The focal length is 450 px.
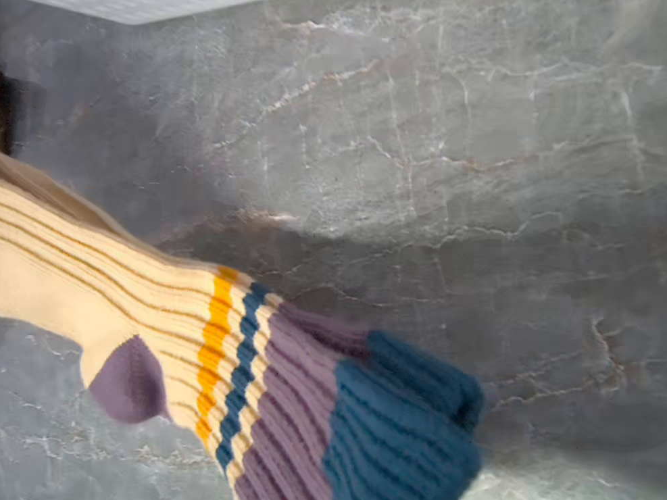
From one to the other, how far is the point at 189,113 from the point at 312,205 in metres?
0.094

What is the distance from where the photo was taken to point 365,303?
178 millimetres

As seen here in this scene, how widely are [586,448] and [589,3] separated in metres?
0.131

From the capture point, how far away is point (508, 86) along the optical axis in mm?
157

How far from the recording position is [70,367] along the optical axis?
11.34 inches

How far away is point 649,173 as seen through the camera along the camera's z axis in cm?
13.1

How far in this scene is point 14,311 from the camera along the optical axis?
0.663 feet

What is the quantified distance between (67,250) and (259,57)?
115mm

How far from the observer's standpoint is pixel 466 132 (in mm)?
164

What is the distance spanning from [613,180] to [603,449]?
7.7cm

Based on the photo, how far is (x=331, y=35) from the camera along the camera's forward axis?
0.202 metres

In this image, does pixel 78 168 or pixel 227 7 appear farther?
pixel 78 168

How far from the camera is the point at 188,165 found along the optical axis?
0.243 metres

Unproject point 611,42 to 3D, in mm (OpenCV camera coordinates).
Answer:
(87, -60, 141)

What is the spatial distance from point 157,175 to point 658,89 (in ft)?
0.745

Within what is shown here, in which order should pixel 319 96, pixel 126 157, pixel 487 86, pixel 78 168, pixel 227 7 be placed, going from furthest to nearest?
1. pixel 78 168
2. pixel 126 157
3. pixel 227 7
4. pixel 319 96
5. pixel 487 86

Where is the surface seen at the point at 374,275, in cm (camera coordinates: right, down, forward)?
(1.7, 1.0, 17.8)

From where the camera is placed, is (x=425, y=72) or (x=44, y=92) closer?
(x=425, y=72)

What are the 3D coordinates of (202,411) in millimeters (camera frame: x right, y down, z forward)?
(-44, 52, 156)

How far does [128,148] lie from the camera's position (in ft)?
0.898

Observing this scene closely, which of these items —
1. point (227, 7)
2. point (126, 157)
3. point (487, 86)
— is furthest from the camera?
point (126, 157)

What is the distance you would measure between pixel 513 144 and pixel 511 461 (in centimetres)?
9.9

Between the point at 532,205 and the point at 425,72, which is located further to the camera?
the point at 425,72
